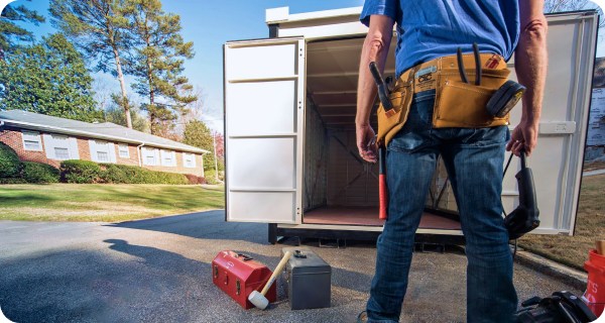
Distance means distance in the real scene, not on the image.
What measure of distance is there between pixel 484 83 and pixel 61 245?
4593 millimetres

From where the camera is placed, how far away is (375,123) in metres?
7.46

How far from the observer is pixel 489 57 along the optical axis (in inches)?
30.1

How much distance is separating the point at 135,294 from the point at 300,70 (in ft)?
9.04

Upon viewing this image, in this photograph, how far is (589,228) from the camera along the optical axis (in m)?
3.12

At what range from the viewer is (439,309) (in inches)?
59.8

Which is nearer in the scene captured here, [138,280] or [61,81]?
[138,280]

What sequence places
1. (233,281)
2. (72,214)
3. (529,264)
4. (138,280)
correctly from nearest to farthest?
(233,281), (138,280), (529,264), (72,214)

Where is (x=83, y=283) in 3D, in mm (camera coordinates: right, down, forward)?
(-1779, 985, 1865)

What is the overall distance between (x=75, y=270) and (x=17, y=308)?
741 millimetres

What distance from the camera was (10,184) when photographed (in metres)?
5.81

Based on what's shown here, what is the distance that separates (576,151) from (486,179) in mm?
2753

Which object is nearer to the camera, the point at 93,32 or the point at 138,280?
the point at 138,280

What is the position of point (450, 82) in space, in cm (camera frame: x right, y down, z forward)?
(48, -26, 75)

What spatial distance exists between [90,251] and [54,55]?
1071 cm

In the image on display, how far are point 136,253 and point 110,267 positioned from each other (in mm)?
457

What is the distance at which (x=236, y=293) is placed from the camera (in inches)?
61.3

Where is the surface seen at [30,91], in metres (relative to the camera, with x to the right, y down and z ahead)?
(-9.79, -2.53, 8.29)

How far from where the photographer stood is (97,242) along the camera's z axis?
314 centimetres

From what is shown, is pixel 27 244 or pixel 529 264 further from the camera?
pixel 27 244

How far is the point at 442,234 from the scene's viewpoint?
108 inches

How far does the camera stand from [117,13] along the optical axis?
10680 millimetres

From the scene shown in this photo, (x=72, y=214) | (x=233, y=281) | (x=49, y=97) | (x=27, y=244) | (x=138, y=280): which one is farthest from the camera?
(x=49, y=97)
